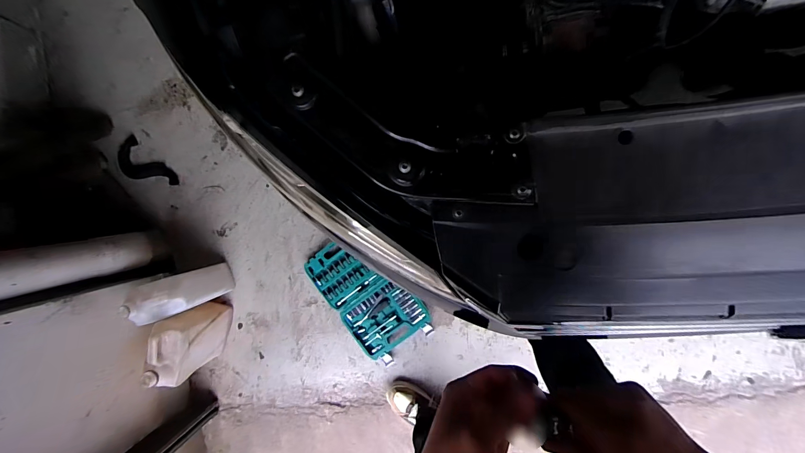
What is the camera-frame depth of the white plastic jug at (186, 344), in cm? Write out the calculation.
Opposite edges: (143, 386), (232, 307)
Physical size across the line of sight ≈ 36.1 cm
Size in pixels = sqrt((232 - 143)^2 + (386 - 307)^2) = 119 px
Focal length ≈ 360 px
Distance from the camera = focal length * physical size / size in pixels = 360 * 36.1 / 119 = 109.2 cm
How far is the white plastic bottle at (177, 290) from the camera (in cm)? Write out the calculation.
Opposite edges: (121, 312), (231, 272)
Physical size across the line of sight ≈ 34.6 cm
Size in pixels = sqrt((231 - 121)^2 + (312 - 272)^2) = 117 px
Distance from the camera = focal length * physical size / size in pixels = 360 * 34.6 / 117 = 106.5 cm
